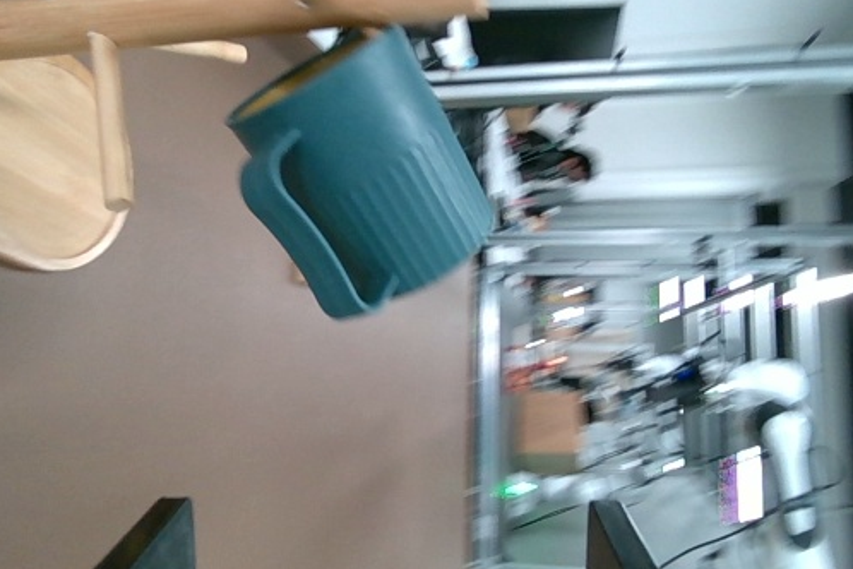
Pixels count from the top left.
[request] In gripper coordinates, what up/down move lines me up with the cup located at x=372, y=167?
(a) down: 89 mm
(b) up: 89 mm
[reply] (b)
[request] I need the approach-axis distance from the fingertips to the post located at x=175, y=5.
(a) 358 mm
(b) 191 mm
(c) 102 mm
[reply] (c)
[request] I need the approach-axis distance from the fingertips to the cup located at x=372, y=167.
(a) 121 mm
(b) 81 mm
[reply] (b)
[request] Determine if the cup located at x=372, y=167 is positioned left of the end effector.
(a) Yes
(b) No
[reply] (a)
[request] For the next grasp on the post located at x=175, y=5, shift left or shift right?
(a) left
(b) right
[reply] (a)
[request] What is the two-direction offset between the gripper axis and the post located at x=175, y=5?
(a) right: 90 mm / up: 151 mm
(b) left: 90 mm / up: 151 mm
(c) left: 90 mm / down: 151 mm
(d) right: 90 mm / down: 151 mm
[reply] (b)
